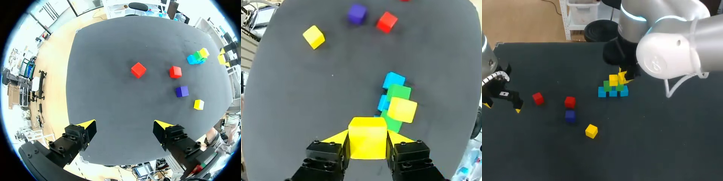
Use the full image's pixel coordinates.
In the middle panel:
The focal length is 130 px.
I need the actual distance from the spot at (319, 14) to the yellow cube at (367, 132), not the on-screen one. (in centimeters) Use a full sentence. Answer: A string stretched from the spot at (319, 14) to the yellow cube at (367, 132) would measure 27.0 cm.
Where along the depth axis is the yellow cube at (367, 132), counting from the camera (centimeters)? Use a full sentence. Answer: The yellow cube at (367, 132) sits 9.9 cm from the camera.
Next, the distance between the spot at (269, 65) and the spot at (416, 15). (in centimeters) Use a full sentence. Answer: The real-world distance between the spot at (269, 65) and the spot at (416, 15) is approximately 37.7 cm.
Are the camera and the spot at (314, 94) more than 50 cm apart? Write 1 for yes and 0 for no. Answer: 0
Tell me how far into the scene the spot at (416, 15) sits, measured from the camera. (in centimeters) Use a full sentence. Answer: The spot at (416, 15) is at a depth of 25.3 cm.
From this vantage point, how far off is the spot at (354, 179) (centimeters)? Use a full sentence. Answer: The spot at (354, 179) sits 23.6 cm from the camera.
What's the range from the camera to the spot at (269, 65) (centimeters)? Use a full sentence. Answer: The distance from the camera to the spot at (269, 65) is 22.7 cm.
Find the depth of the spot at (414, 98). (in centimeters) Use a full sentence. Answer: The depth at the spot at (414, 98) is 24.8 cm.
